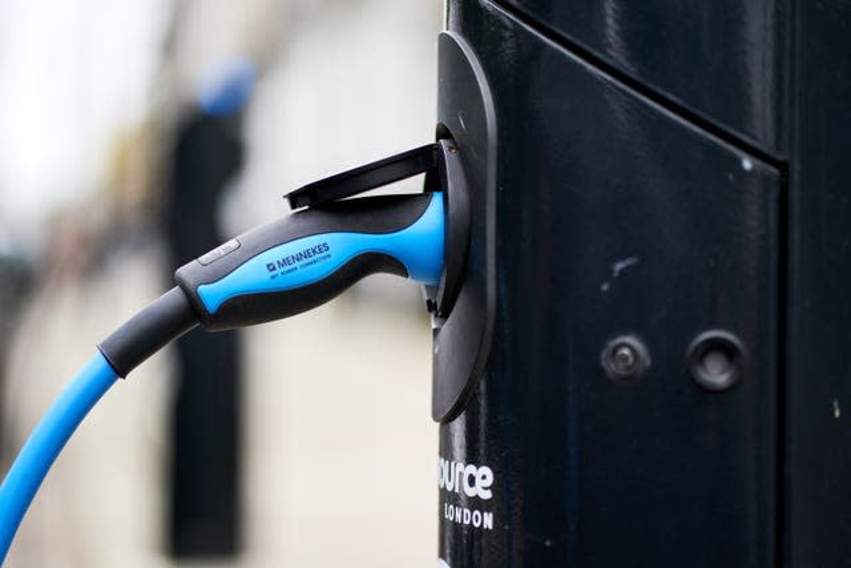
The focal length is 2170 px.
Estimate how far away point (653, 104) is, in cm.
117.7
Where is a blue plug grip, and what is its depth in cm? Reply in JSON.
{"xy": [334, 257], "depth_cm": 125.3}
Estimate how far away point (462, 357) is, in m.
1.232
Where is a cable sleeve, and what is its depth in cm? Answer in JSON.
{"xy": [149, 331], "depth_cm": 128.6}
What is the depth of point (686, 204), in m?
1.170
